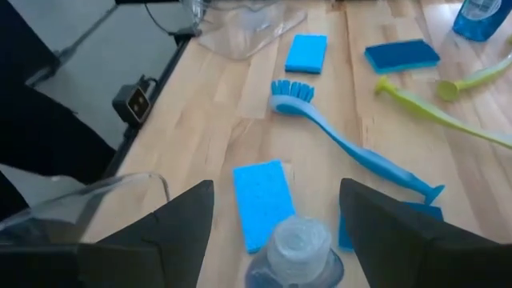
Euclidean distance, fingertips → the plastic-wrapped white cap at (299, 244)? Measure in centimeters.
It's 3 centimeters.
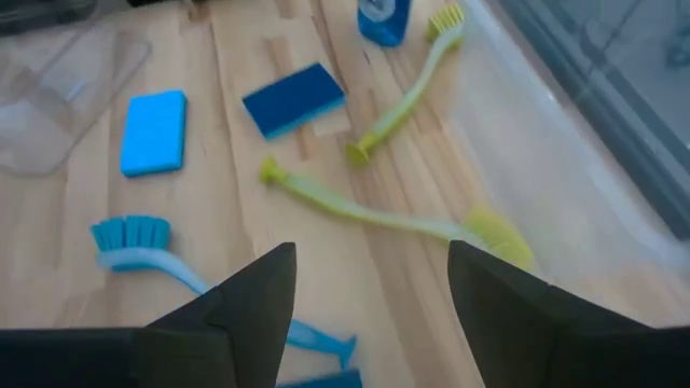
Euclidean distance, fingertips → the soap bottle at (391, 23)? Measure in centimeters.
It's 39 centimeters.
